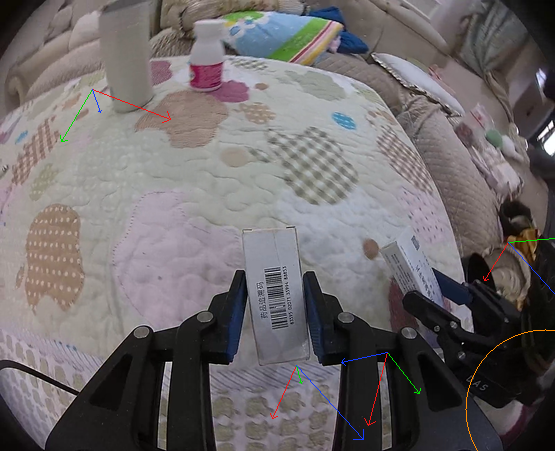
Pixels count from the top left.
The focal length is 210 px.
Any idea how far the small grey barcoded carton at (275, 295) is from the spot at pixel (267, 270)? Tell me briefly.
Around 1.3 cm.
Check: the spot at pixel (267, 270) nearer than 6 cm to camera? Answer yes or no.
no
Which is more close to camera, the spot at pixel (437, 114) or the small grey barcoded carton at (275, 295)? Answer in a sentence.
It looks like the small grey barcoded carton at (275, 295) is nearer.
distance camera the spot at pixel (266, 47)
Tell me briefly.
60.6 cm or so.
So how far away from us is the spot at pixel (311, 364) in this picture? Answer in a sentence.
That's 13.8 cm.
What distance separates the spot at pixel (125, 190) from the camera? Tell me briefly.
Close to 16.4 cm.
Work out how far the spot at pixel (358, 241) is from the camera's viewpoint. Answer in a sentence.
I'd estimate 19.6 cm.
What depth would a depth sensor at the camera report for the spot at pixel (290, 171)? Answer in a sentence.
It's 21.3 cm away.
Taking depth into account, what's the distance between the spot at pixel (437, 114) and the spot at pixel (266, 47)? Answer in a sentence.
My estimate is 94.6 cm.
